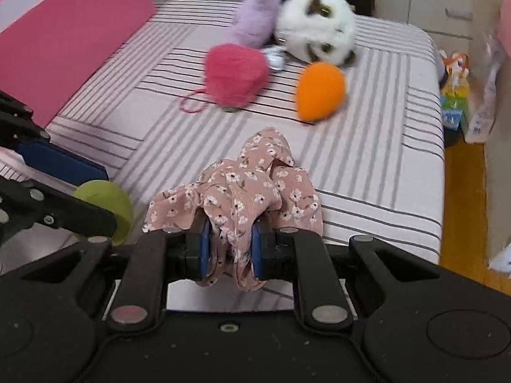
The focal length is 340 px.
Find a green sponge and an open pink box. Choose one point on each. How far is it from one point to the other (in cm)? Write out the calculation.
Green sponge: at (110, 199), depth ≈ 17.9 cm
Open pink box: at (51, 26), depth ≈ 29.1 cm
Gap in the image plane ≈ 18.3 cm
Depth gap = 29.1 - 17.9 = 11.2 cm
Straight-line distance = √(gap in the image plane² + depth gap²) = √(18.3² + 11.2²) = 21.5 cm
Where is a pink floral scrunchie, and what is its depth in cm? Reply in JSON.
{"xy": [238, 190], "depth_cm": 13.3}
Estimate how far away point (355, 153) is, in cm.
23.8
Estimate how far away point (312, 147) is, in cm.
24.8
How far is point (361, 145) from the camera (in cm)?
24.2
